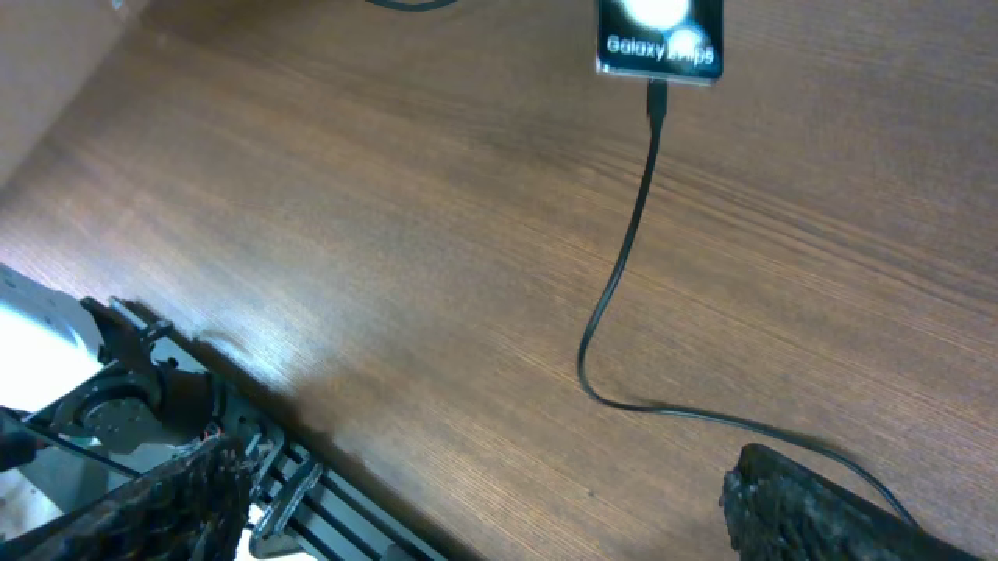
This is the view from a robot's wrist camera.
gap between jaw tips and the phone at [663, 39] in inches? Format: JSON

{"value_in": 9.8}

